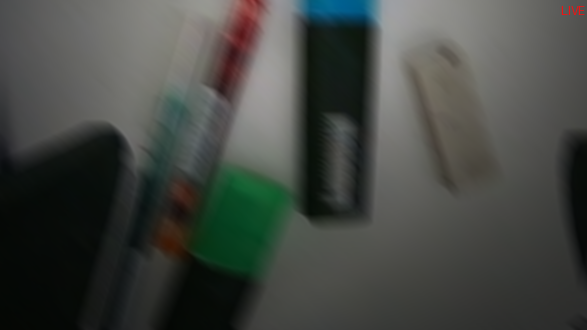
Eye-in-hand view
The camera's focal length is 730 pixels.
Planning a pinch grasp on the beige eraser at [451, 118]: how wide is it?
2.2 cm.
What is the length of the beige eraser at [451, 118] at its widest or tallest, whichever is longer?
5.6 cm.
